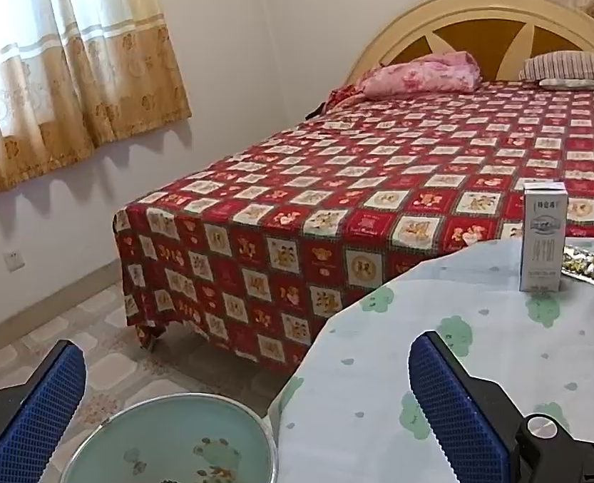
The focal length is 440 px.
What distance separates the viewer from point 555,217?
454mm

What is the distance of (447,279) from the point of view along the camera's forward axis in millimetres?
553

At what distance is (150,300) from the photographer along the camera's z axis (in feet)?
4.55

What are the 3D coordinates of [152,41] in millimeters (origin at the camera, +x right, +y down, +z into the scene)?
(-763, -1088, 2132)

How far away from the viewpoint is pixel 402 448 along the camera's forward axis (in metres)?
0.34

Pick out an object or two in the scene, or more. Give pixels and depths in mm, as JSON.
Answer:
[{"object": "round table", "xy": [570, 396], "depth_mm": 338}, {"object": "flat dark wrapper", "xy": [587, 265], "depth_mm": 488}, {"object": "red checked cover", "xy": [427, 196], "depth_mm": 834}, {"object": "pale blue waste bin", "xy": [170, 449], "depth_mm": 467}, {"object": "tall white carton", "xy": [543, 235], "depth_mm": 469}]

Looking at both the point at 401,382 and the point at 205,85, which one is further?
the point at 205,85

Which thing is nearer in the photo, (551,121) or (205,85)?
(551,121)

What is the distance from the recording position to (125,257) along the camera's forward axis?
1.36 metres

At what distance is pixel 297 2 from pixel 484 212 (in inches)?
102.97

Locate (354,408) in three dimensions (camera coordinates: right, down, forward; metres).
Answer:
(0.057, 0.155, 0.390)

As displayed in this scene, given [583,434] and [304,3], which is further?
[304,3]

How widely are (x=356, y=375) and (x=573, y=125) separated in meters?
1.22

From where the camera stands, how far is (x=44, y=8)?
1590 millimetres

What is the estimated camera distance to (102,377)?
1.44 m

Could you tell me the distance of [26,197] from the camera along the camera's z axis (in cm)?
175.4

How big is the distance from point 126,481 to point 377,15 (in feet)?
9.14

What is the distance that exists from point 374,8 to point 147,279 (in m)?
2.20
